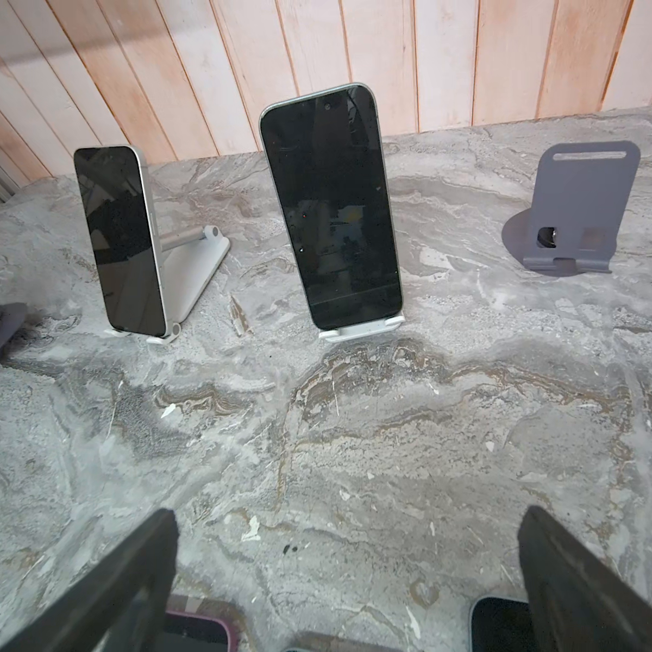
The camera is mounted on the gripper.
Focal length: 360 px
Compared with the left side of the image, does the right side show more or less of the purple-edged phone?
Less
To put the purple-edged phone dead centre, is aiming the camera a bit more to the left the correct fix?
Yes
